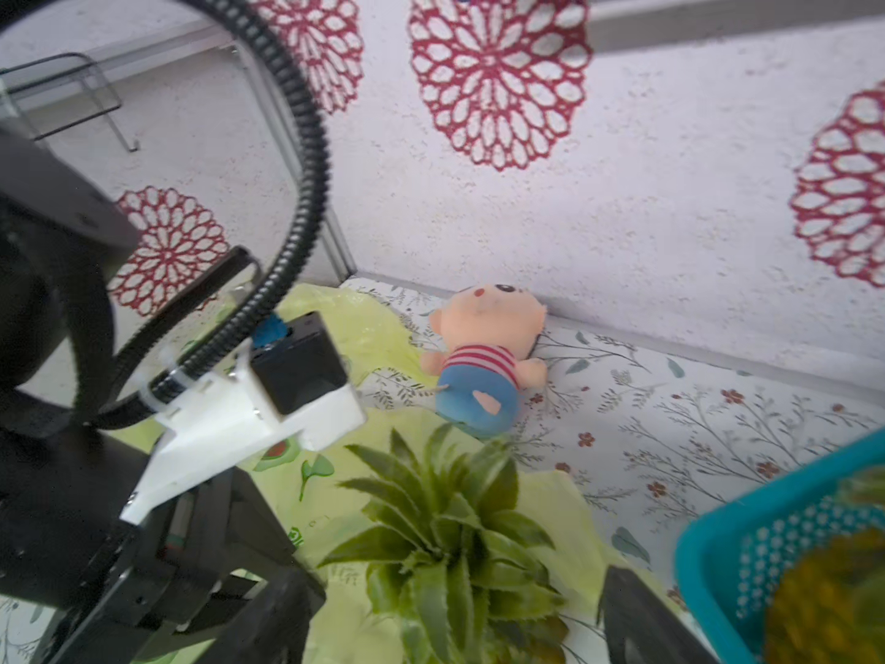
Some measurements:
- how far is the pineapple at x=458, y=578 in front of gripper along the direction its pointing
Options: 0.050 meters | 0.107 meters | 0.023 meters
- 0.050 meters
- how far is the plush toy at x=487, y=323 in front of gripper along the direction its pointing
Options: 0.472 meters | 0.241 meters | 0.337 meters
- 0.337 meters
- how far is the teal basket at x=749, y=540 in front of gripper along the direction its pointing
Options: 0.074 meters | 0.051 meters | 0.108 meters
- 0.108 meters
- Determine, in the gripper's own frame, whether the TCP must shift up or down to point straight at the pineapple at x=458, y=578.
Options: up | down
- down
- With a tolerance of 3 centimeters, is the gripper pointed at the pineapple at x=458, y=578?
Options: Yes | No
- No
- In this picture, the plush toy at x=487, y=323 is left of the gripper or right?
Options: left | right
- right
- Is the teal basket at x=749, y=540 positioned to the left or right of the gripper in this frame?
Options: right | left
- right
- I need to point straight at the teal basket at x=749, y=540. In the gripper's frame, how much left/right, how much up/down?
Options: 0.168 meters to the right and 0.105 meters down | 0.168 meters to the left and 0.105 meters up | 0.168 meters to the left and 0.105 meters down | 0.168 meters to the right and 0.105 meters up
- 0.168 meters to the right and 0.105 meters down
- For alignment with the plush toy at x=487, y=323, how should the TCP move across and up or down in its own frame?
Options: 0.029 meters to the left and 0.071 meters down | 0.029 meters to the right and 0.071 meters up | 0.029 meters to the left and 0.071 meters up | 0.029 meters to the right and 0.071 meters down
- 0.029 meters to the right and 0.071 meters down
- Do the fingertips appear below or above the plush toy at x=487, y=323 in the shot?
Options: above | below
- below
